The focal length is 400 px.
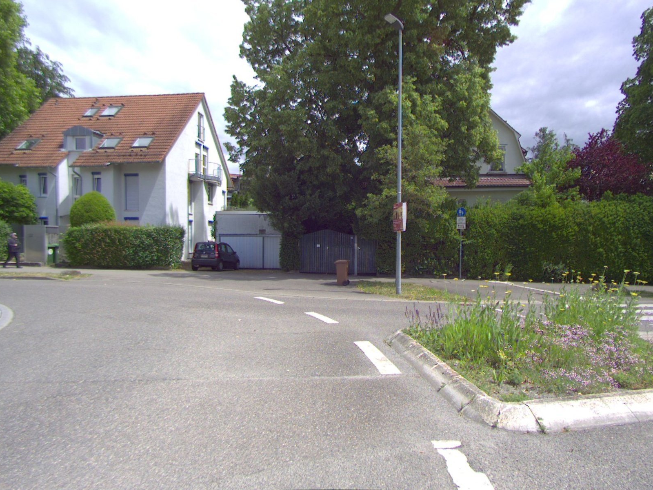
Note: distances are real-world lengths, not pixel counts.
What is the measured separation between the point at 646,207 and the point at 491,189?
7972 millimetres

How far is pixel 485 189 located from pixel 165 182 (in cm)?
2010

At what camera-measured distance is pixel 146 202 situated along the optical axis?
26146mm

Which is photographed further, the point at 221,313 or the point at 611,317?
the point at 221,313

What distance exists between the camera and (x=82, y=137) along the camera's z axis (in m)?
26.9

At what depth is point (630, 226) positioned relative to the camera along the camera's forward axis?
1725 centimetres

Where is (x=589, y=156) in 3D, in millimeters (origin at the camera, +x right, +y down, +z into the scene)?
(13133, -4249, 19781)

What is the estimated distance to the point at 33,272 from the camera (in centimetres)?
1733

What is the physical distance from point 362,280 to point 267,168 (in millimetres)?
7652

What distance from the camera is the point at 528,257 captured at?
18.0 m

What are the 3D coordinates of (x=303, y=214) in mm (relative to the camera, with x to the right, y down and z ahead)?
(-1045, -1328, 18472)

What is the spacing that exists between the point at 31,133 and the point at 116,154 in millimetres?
8091

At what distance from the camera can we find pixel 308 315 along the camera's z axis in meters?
8.07

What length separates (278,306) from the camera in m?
9.44

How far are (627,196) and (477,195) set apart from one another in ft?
21.0

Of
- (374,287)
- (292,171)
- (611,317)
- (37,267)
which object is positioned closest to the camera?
(611,317)

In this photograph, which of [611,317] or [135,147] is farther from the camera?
[135,147]

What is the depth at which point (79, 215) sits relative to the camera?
21033 mm

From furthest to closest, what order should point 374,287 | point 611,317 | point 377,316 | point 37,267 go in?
1. point 37,267
2. point 374,287
3. point 377,316
4. point 611,317

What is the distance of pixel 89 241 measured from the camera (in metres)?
20.7

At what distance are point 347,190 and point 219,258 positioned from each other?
7517 millimetres

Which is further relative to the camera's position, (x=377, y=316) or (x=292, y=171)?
(x=292, y=171)

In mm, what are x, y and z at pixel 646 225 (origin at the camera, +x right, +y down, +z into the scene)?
(13927, -829, 17119)
